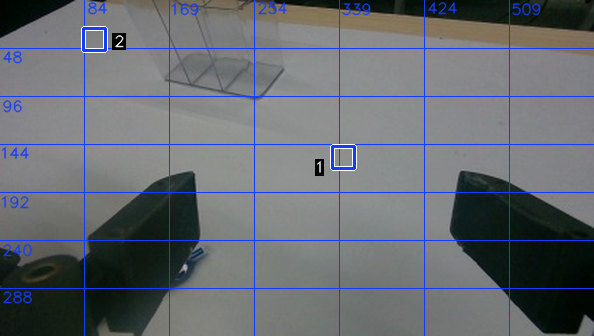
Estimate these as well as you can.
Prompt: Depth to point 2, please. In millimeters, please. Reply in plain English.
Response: Seen from the camera, point 2 lies at a depth of 423 millimeters.

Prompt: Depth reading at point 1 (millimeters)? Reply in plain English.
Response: The image puts point 1 at a depth of 238 millimeters.

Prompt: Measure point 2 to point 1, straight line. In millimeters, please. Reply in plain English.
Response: Point 2 and point 1 sit about 406 millimeters from each other.

